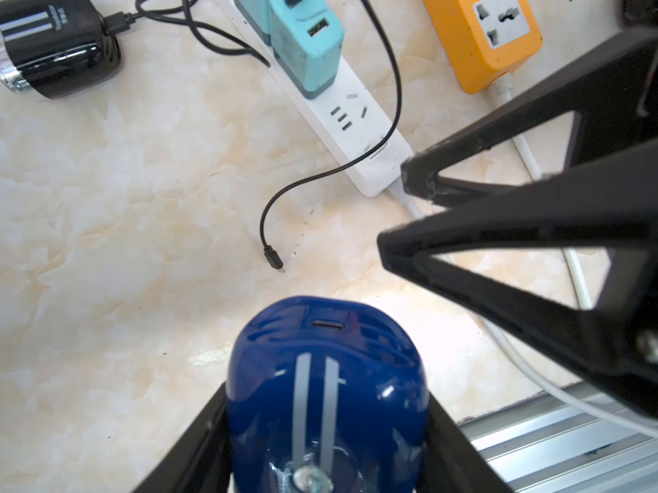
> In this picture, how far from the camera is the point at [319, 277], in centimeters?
21.3 centimeters
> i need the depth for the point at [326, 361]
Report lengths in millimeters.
63 millimeters
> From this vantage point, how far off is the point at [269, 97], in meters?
0.210 meters
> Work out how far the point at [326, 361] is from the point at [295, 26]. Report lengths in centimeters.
15.6 centimeters
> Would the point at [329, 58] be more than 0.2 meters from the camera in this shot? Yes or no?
no
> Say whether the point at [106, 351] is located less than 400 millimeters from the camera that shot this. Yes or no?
yes
